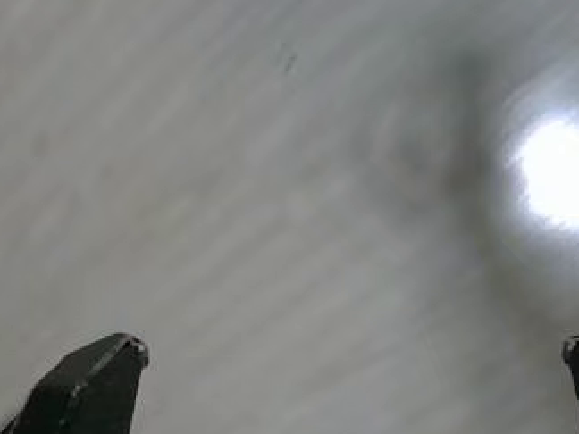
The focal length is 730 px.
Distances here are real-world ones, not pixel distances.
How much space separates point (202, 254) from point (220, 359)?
0.323 ft

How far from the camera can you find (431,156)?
1.967 ft

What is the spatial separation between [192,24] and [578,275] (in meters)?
0.40

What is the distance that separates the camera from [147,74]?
0.67 metres

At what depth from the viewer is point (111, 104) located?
68.8 cm

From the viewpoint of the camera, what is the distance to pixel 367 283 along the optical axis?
621mm

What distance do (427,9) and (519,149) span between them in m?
0.14

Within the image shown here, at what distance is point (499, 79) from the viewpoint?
58.0 cm

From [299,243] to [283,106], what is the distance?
0.395 feet

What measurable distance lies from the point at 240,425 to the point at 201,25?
0.37 m

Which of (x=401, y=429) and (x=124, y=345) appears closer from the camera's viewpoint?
(x=124, y=345)

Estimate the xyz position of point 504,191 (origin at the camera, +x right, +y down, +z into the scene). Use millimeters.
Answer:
(174, -20, 585)

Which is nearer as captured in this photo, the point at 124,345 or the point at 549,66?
the point at 124,345

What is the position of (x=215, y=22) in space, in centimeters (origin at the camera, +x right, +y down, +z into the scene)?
(-6.6, -17.3, 65.1)

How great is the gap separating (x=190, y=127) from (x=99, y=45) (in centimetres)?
12.0

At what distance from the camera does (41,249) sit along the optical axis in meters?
0.72

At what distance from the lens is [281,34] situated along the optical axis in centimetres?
63.1

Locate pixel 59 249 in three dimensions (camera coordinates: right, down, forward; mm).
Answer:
(-226, 32, 716)

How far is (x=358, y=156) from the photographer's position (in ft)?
2.02

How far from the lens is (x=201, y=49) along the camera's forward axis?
65.6 cm
